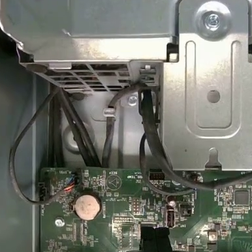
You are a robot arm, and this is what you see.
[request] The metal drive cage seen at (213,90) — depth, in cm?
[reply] 12.4cm
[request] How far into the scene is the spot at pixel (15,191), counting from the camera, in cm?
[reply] 17.8cm
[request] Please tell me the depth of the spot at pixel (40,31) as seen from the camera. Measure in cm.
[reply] 9.6cm
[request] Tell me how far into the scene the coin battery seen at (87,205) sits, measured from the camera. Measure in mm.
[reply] 202mm
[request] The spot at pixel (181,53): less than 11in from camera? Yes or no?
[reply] yes
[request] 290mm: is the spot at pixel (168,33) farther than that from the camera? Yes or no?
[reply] no
